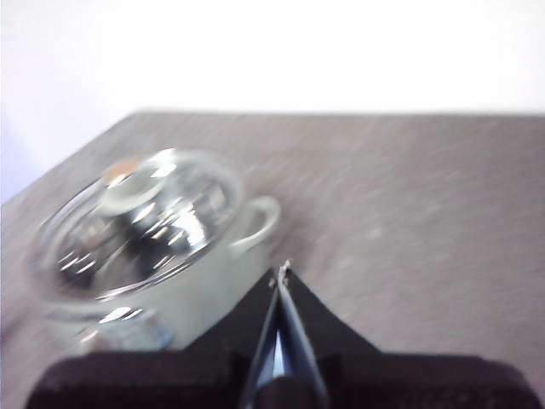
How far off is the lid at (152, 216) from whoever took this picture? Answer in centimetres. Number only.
51.6
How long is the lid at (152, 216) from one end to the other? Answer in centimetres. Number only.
23.2
